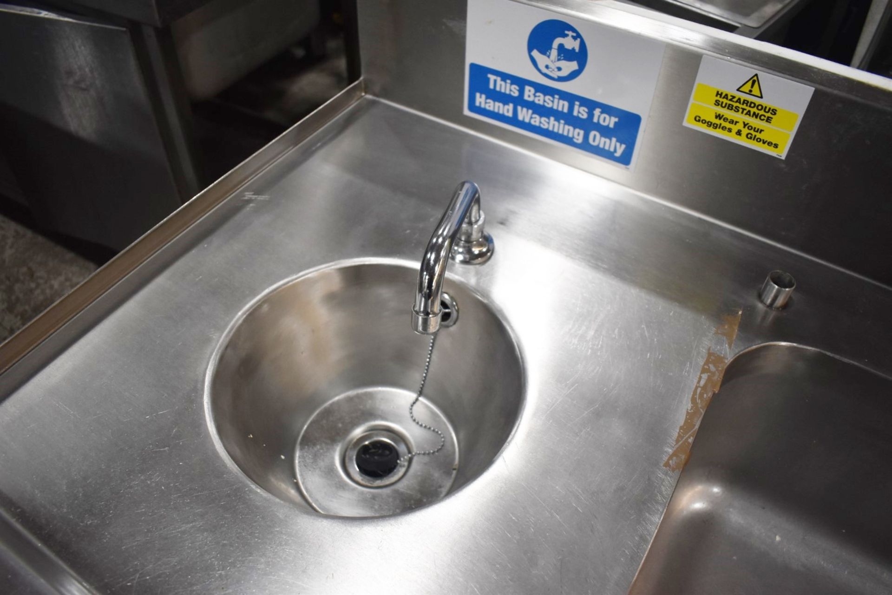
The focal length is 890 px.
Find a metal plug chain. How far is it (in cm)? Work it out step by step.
Location: (412, 411)
Edge pixels: (421, 455), (432, 335)
Apparent size = √((432 - 421)² + (455 - 335)²) = 121 px
Physical size ≈ 12.2 cm
Distance from the camera = focal length · physical size / apparent size = 890 · 12.2 / 121 = 89.7 cm
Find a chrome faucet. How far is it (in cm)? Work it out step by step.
Location: (446, 246)
Edge pixels: (417, 332), (476, 186)
Apparent size = √((476 - 417)² + (332 - 186)²) = 157 px
Physical size ≈ 13.3 cm
Distance from the camera = focal length · physical size / apparent size = 890 · 13.3 / 157 = 75.4 cm
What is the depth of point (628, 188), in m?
0.916
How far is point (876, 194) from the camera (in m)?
0.779
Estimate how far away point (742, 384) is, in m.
0.807
